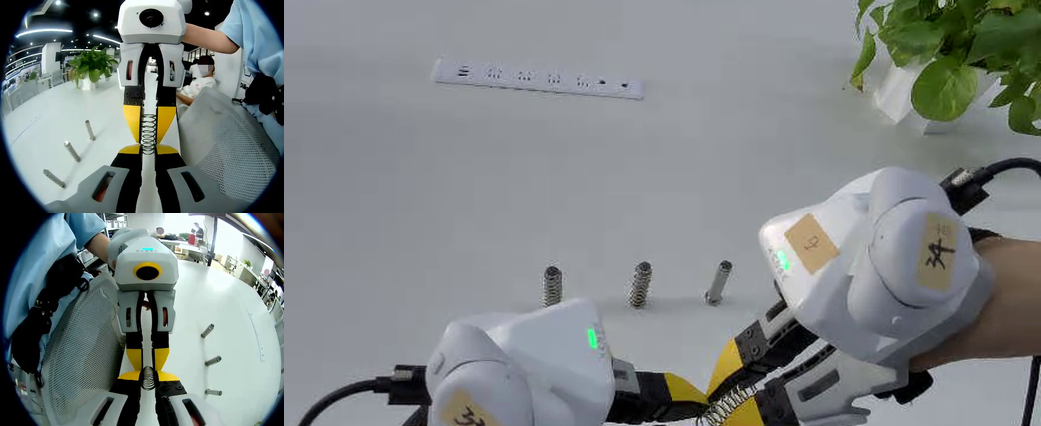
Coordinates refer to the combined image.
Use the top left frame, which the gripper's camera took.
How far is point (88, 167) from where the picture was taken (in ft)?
0.44

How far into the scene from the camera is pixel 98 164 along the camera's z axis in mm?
148

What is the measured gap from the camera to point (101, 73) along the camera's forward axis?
56.2 centimetres

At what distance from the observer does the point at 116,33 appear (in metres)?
3.93

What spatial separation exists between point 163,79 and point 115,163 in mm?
98

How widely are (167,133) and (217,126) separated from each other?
146mm

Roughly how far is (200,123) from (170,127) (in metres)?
0.10

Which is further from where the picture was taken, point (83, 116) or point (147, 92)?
point (147, 92)

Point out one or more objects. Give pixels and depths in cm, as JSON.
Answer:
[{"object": "spring", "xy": [148, 132], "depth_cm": 11.3}]

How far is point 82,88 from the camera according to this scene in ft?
1.88

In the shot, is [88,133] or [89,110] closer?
[88,133]

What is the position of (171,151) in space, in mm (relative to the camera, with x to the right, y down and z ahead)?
(27, 50, 87)

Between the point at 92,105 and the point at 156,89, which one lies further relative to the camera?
the point at 156,89

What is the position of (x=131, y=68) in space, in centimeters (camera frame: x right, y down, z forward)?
(-1.7, -4.3, 10.8)

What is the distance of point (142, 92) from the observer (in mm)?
105

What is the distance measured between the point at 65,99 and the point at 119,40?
5747 millimetres

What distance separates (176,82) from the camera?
0.10m

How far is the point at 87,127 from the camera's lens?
0.19 m
